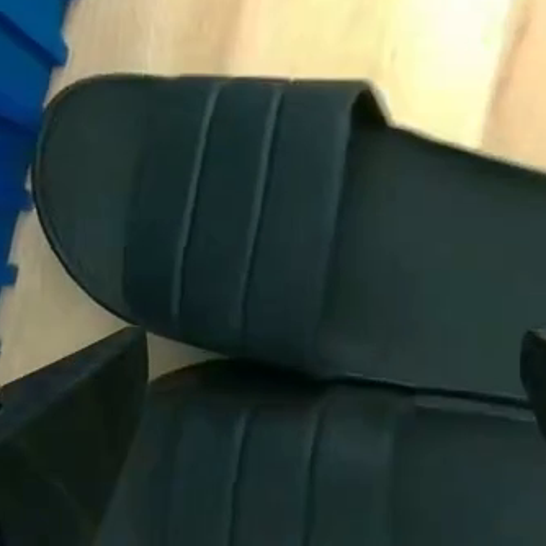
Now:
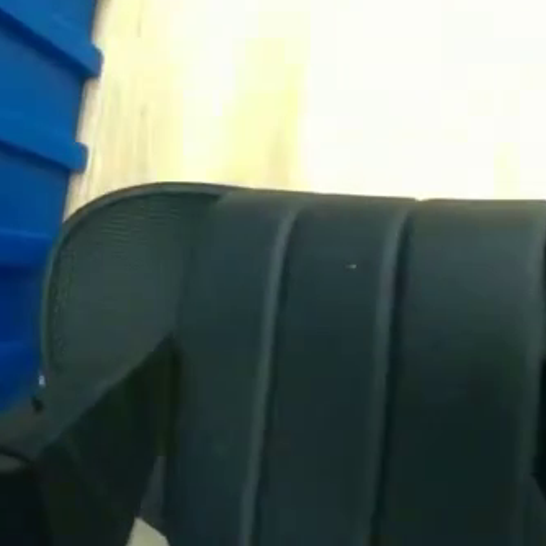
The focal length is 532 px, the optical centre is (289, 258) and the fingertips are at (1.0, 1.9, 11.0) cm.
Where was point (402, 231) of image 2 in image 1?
[278, 107]
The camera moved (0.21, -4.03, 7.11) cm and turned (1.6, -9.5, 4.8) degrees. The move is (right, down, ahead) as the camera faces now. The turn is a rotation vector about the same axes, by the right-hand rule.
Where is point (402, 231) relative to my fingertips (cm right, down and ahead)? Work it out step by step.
Same point in image 1: (278, 107)
Lens distortion: small
Without the rotation = (278, 107) rotated by (-1.6, 9.5, -4.8) degrees = (354, 119)
Disparity in y = 119 − 231 = -112 px
Pixels from centre = 119 − 258 = -139 px
Depth = (focal length × move down − pixels from centre × move ahead) ÷ disparity = (532 × (-4.03) − (-139) × 7.11) ÷ (-112) = (-2143.96 − (-988.29)) ÷ (-112) = -1155.67 ÷ (-112) = 10.3 cm
Right of the camera = (x − centre x) × depth ÷ focal length = (402 − 289) × 10.3 ÷ 532 = 2.2 cm
Down from the camera = (y − centre y) × depth ÷ focal length = (231 − 258) × 10.3 ÷ 532 = -0.5 cm
From the fingertips = (right, down, depth) − fingertips = (2.2, -0.5, 10.3) − (1.0, 1.9, 11.0) = (1.2, -2.4, -0.7) cm
Between the fingers? no
